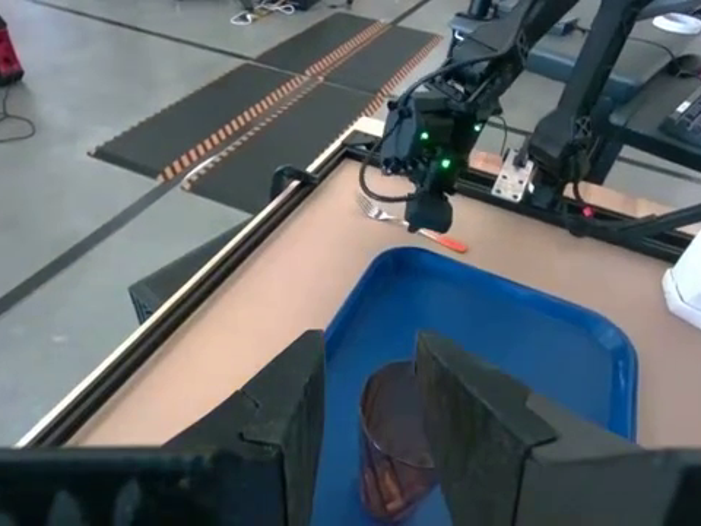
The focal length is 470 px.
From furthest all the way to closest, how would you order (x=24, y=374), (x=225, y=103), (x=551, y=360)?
(x=225, y=103) > (x=24, y=374) > (x=551, y=360)

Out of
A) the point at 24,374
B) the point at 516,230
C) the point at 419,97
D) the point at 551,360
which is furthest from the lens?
the point at 24,374

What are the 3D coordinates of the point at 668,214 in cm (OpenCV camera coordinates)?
(55.2, -8.5, 84.4)

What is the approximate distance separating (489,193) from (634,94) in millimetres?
585

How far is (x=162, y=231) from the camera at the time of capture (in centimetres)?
197.7

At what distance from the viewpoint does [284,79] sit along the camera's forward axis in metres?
3.218

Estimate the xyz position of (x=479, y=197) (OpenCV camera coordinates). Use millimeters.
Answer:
(251, -127, 939)

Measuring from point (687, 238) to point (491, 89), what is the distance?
57.3 cm

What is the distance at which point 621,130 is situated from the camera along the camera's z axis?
3.612ft

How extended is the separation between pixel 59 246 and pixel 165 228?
0.420 m

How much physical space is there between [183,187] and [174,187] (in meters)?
0.041

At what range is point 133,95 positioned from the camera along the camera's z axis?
285.5 cm

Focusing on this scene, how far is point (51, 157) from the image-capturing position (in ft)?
7.536

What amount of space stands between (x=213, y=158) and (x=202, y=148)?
12.3 cm

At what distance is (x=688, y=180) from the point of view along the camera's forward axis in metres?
2.804

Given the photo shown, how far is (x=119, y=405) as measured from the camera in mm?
519

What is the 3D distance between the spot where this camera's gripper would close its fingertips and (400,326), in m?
0.570

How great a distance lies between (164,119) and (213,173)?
0.649 m

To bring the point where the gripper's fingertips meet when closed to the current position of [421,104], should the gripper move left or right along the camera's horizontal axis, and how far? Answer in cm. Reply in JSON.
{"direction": "right", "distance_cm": 7.4}

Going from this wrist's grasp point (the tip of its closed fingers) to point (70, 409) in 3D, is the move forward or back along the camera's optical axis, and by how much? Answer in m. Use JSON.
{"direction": "forward", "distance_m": 0.363}

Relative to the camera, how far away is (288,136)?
2.655 metres

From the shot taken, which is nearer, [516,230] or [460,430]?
[460,430]

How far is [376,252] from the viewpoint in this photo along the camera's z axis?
0.784m

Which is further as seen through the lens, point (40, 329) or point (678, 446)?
point (40, 329)

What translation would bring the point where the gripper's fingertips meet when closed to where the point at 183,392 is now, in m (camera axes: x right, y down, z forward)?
(-0.203, 0.133, 0.438)

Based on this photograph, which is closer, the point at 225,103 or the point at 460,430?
the point at 460,430

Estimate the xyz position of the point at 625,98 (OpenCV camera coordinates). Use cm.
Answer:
(67.2, -40.2, 118.2)
